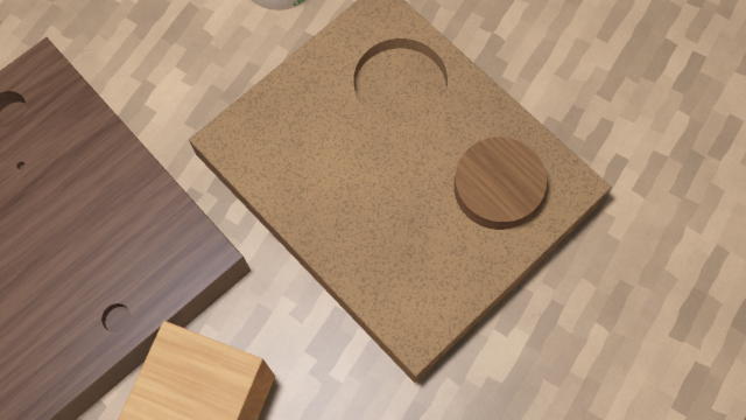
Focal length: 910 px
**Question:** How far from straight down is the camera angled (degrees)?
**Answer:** 19

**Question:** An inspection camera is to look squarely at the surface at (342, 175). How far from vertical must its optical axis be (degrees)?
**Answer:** 0

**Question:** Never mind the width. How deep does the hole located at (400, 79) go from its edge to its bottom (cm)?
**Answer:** 1

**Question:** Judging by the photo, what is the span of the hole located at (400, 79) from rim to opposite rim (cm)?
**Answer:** 5

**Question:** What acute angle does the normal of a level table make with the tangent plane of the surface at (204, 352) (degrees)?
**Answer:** 90

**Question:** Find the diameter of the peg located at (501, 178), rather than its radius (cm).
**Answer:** 5

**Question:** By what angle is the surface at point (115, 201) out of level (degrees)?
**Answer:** 0

